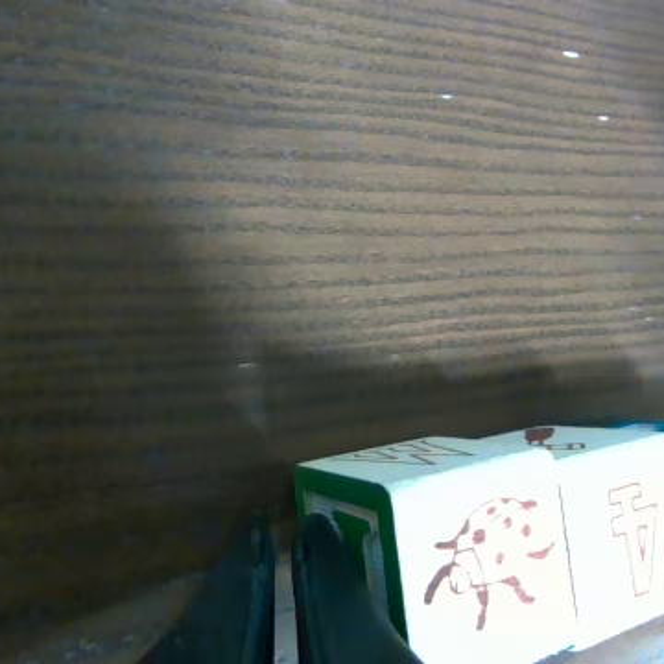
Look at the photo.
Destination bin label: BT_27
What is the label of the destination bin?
BT_27
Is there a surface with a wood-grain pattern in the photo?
Yes, there is a brown surface with a wood-grain pattern.
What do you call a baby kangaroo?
A joey
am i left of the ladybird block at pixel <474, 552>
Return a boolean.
true
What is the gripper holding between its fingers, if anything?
Nothing
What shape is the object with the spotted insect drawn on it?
A cube
